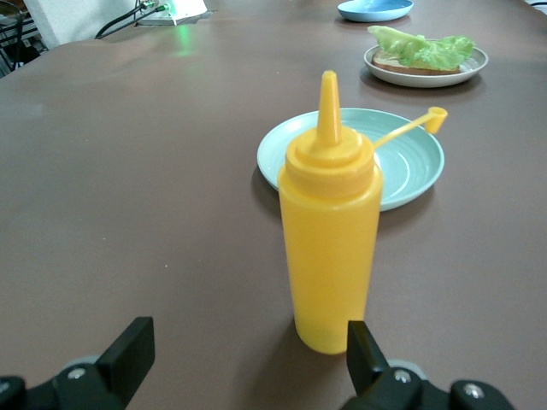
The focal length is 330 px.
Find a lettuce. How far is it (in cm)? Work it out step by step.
Pixel: (414, 51)
Endpoints: (377, 44), (470, 55)
Size in pixels = √((470 − 377)² + (55 − 44)²) = 94 px
Actual size ≈ 14.9 cm
Distance from the camera = focal length × actual size ÷ size in pixels = 330 × 14.9 ÷ 94 = 52.3 cm
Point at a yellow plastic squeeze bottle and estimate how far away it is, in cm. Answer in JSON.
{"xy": [331, 181], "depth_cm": 12.7}
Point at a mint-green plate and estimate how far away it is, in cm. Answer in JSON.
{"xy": [411, 160], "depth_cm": 36.2}
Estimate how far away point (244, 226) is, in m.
0.321
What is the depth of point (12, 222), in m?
0.355
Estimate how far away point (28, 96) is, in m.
0.640
